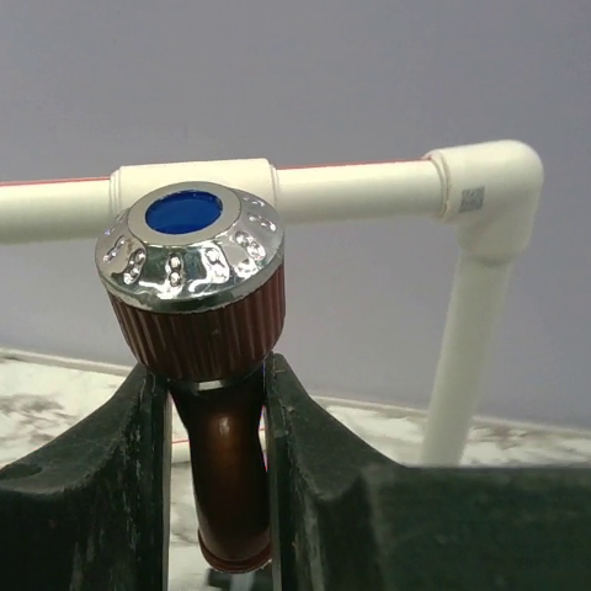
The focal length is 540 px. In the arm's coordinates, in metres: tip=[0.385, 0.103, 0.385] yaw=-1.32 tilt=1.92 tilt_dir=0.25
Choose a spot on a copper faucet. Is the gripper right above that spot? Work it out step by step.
Copper faucet: pixel (190, 265)
Where the gripper would land: below the picture
Error right in the picture ≈ -0.003 m
Error up in the picture ≈ -0.028 m (measured in the arm's xy plane; from this camera angle, the point appears above the landing spot)
Picture right, in the arm's axes = (cos(yaw), sin(yaw)) = (cos(-1.32), sin(-1.32)) = (0.248, -0.969)
Picture up, in the arm's axes = (-sin(yaw), cos(yaw)) = (0.969, 0.248)
Move = error right * picture right + error up * picture up = -0.003 * (0.248, -0.969) + (-0.028) * (0.969, 0.248) = (-0.028, -0.004) m
Target = tip + move = (0.385, 0.103) + (-0.028, -0.004) = (0.357, 0.099) m
Distance to move = sqrt((-0.028)^2 + (-0.004)^2) = 0.028 m
Lined up (within 0.02 m)? 0.028 >= 0.02, so no
